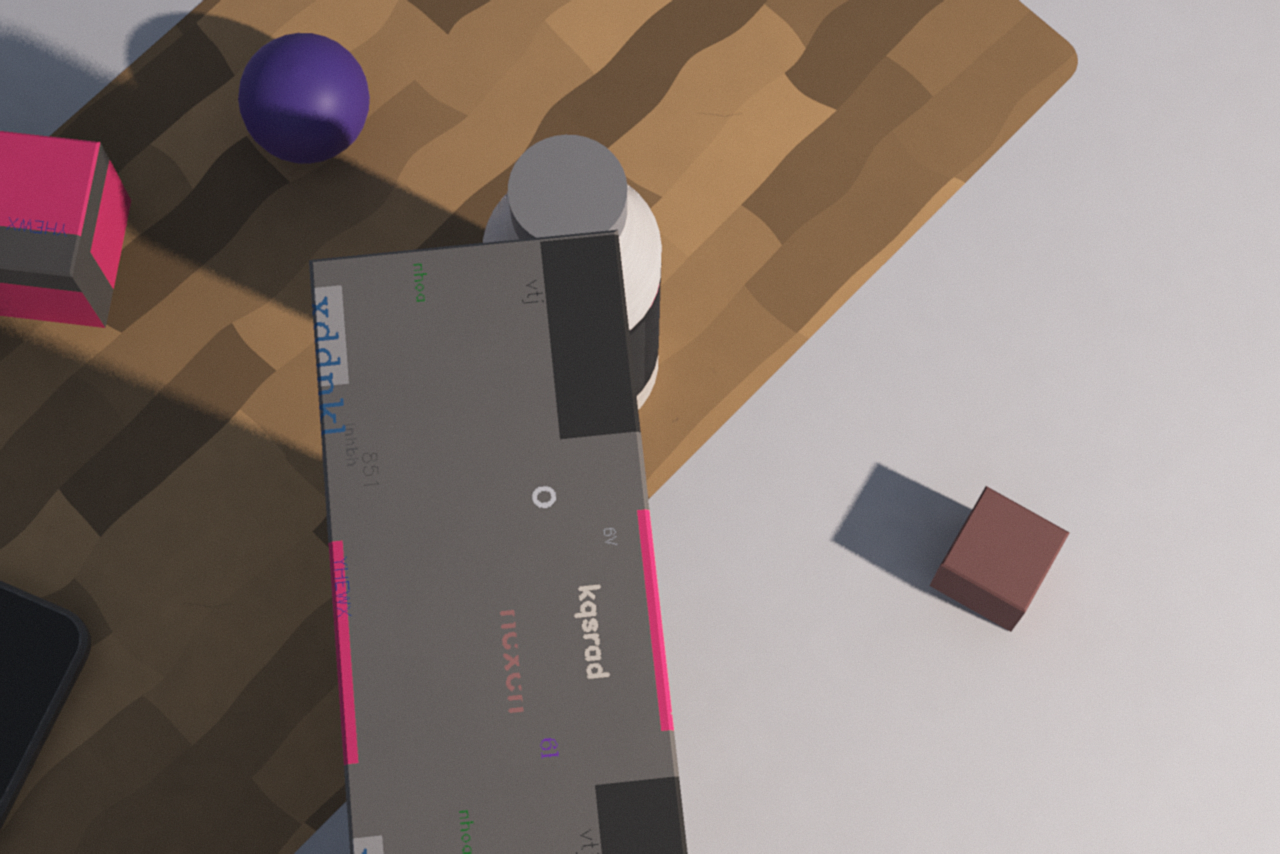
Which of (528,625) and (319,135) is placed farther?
(319,135)

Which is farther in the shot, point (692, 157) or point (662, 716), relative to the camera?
point (692, 157)

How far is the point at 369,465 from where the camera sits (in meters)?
0.405

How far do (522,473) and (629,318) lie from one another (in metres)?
0.219

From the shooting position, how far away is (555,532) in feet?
1.316

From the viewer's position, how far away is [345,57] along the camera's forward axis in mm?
703

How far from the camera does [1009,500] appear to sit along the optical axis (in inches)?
26.29

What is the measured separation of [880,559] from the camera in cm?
69.1

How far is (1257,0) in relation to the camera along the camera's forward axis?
29.34 inches

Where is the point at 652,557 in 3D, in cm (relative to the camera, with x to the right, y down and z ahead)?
(0.2, 2.2, 40.0)

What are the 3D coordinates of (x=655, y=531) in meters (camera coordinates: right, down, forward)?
(0.005, 0.031, 0.693)

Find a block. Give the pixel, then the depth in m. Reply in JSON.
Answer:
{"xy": [999, 559], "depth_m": 0.663}

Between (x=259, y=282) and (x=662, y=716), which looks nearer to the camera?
(x=662, y=716)

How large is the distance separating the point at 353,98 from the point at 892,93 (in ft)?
0.557

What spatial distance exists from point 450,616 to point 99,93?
390 millimetres

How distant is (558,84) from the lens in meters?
0.736

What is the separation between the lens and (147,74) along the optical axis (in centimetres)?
73.7

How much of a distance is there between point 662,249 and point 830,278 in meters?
0.053
